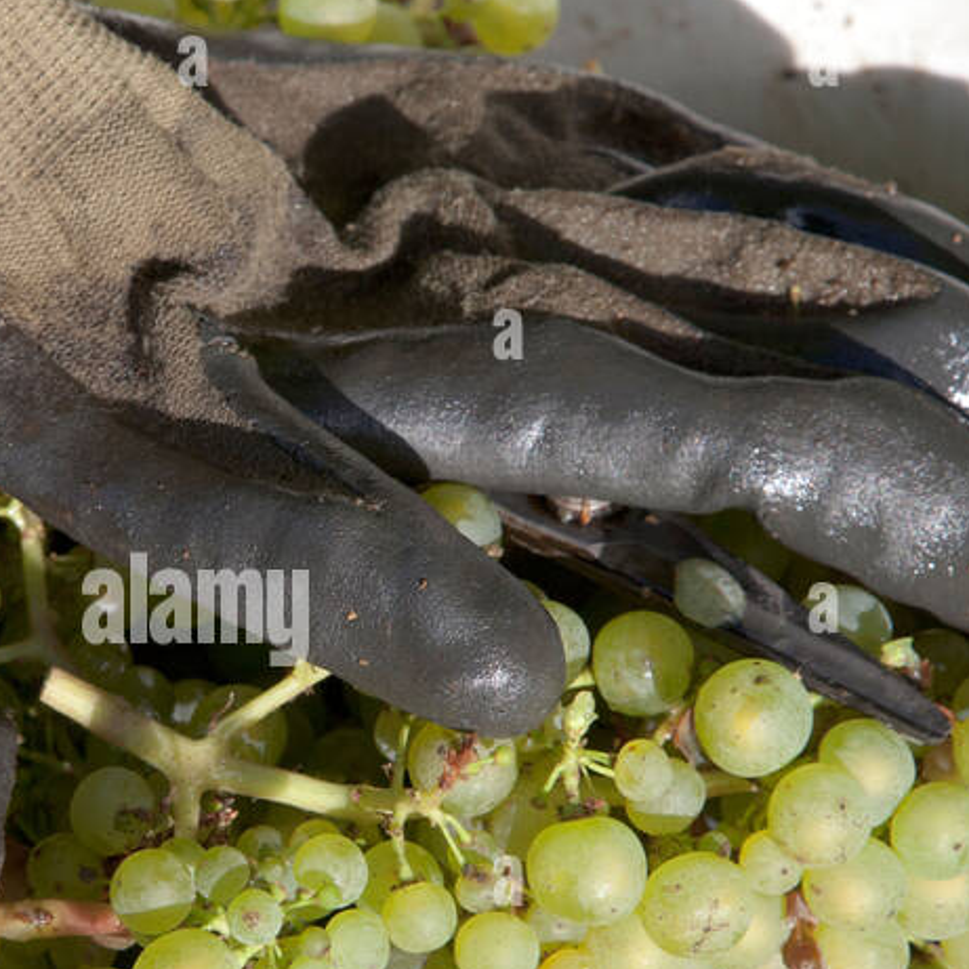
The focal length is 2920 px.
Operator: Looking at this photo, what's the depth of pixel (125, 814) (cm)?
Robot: 39.3
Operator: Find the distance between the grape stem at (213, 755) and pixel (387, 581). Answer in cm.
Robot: 3.3
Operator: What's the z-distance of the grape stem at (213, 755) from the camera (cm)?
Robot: 38.6
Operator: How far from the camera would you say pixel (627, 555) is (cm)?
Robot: 41.2
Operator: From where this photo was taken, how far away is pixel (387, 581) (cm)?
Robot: 37.7
